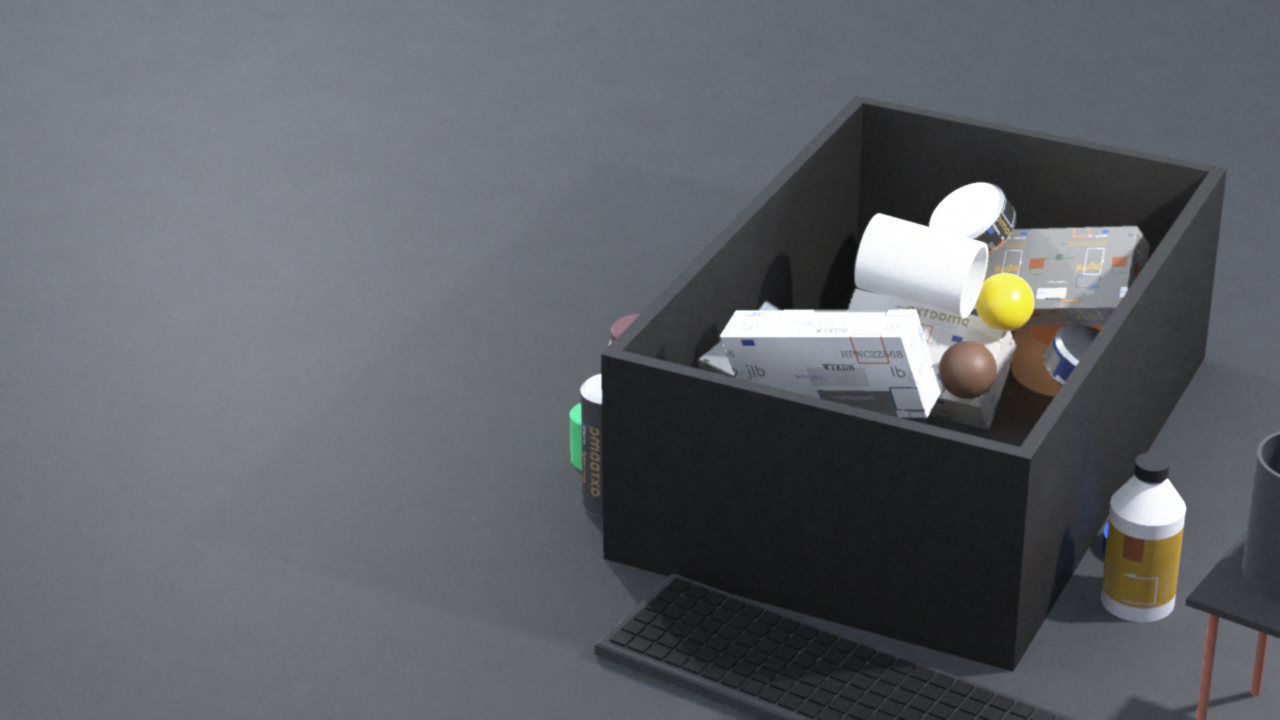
Q1. Are the camera and the point at (249, 708) more than 20 ft apart? True or false?
A1. false

Q2. How much distance separates the camera from the point at (997, 703) (feet)?
A2. about 8 ft

Q3. What's the straight distance from the ball at (1005, 302) over to the point at (196, 633) (feet)?
A3. about 3 ft

Q4. how far apart the point at (249, 708) and the point at (871, 568)
(in feet)
A4. about 2 ft

Q5. Tell me the distance between the camera and the ball at (1005, 302). (in feet)
A5. about 9 ft

Q6. what depth is the box at (837, 357) at
(in feet)
A6. about 8 ft

Q7. How far do you reckon the point at (852, 558) is from the mug at (921, 265) (feet)?
A7. about 1 ft

Q8. Range to the mug at (921, 265) (feet)?
A8. about 9 ft

